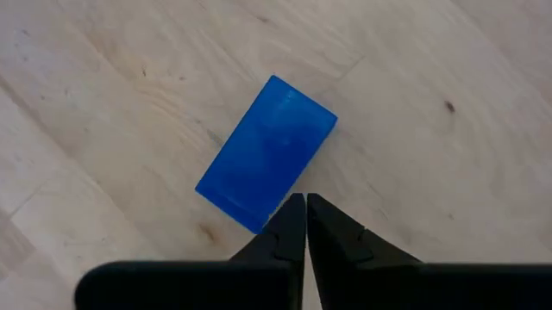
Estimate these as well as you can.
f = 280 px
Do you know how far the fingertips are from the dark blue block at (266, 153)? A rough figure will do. 3 centimetres
